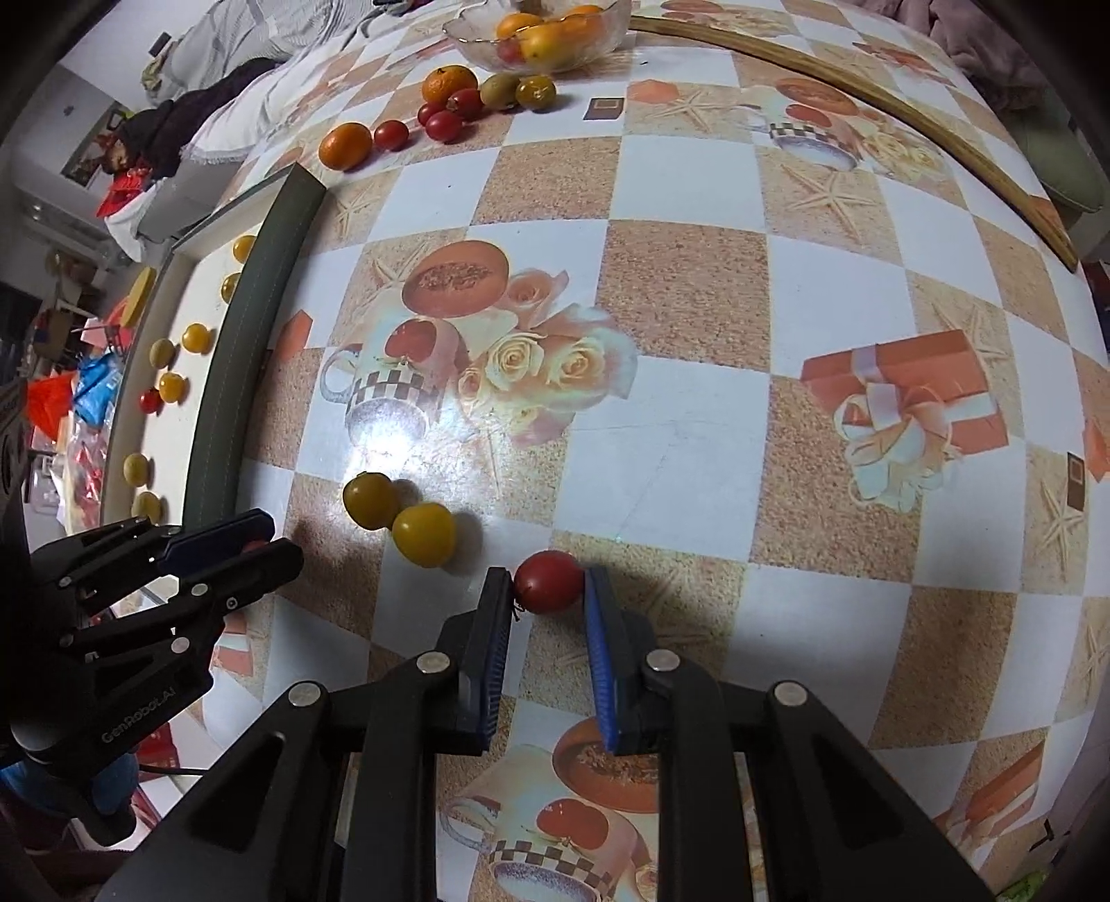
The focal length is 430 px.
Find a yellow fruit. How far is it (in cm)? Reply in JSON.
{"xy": [422, 531], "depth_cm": 13.8}
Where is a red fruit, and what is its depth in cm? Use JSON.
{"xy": [445, 126], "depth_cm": 18.0}
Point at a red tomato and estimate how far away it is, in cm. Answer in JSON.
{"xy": [390, 136], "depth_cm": 19.6}
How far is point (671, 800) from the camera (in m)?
0.04
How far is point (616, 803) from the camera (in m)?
0.12
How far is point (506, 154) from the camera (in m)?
0.18
